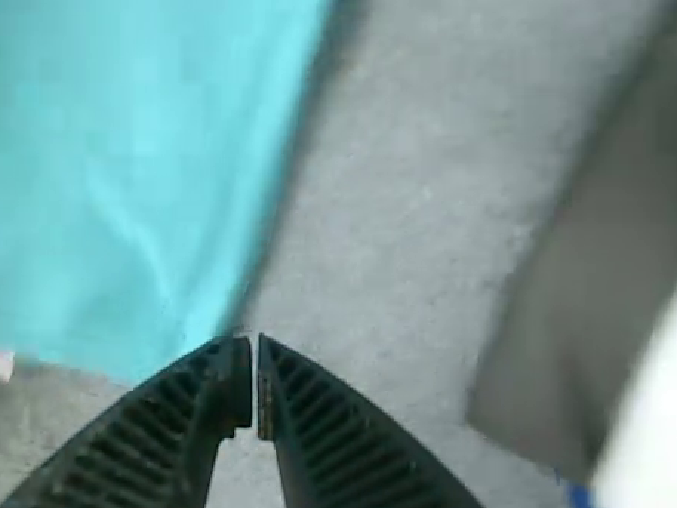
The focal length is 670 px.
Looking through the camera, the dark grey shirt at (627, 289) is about 7.6 inches away.
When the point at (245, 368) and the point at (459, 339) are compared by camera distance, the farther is the point at (459, 339).
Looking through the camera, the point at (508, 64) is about 7.6 inches away.
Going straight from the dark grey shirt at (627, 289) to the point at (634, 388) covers 1.1 inches.
